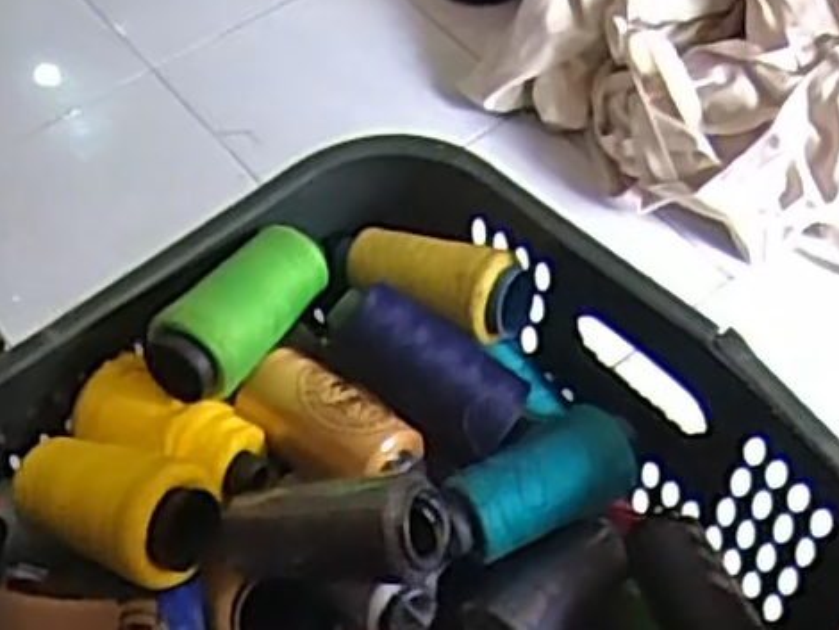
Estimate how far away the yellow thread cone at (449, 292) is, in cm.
70.8
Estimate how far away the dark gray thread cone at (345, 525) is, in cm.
60.3
